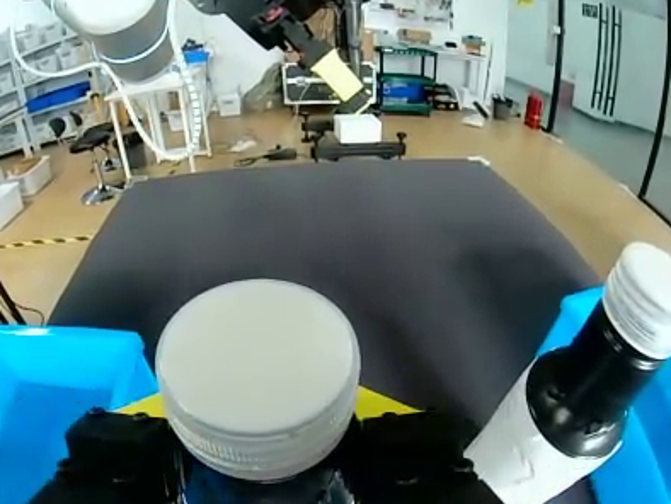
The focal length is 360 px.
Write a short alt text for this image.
A wrist camera's view of a white-lidded container in a gripper above a dark work table in a lab.
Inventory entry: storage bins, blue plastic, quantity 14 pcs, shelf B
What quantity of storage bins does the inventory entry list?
The entry lists 14 pcs of storage bins.
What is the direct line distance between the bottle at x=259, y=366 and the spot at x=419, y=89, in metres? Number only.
4.196
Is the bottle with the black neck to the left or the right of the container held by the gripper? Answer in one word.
Right
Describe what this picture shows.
A gripper holds a container with a round white lid over a dark table, with blue bins on both sides, a black-necked bottle at the right, and a workshop with robot arms and shelves in the background.
